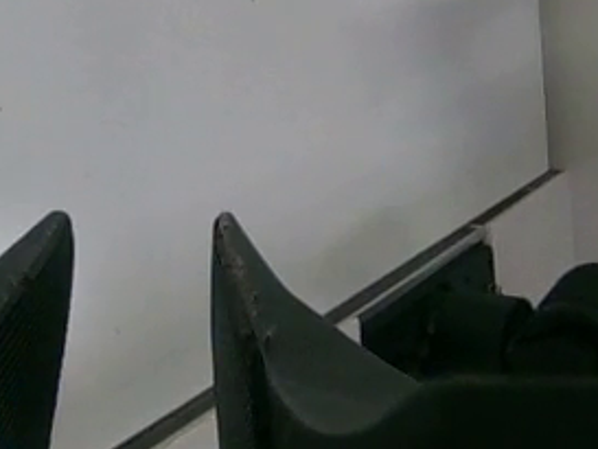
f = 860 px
Measured from the camera, the surface at (336,355) is 9 centimeters away.
Of the two, the surface at (119,202) and the surface at (38,430), the farther is the surface at (119,202).
Out of the surface at (353,66) and the surface at (71,174), closest to the camera is the surface at (71,174).
The z-distance from the camera to the surface at (14,79) is 33 centimeters.
In camera coordinates, the surface at (415,213) has a depth of 63 centimeters.
